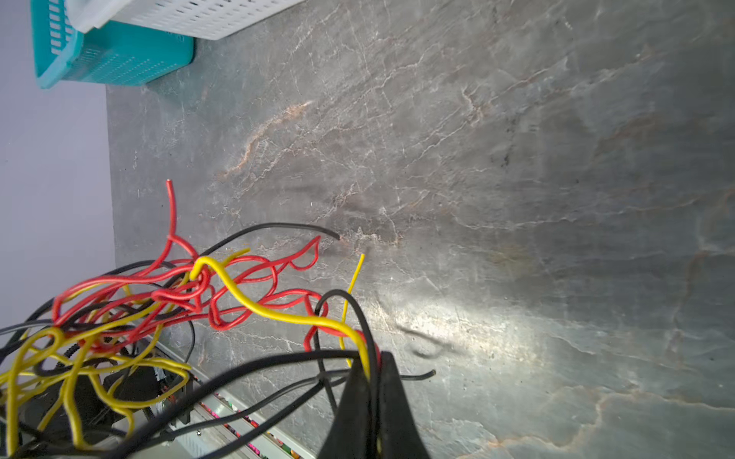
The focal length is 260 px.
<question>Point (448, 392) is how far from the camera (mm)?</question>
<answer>about 168 millimeters</answer>
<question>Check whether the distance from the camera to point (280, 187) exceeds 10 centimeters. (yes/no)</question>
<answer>yes</answer>
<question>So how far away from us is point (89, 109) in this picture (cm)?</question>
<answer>about 53.9 centimeters</answer>
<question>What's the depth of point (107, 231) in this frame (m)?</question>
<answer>about 0.563 meters</answer>
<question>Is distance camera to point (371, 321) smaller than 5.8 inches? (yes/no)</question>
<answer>no</answer>
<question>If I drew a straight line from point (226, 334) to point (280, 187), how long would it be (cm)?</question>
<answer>about 19.6 centimeters</answer>
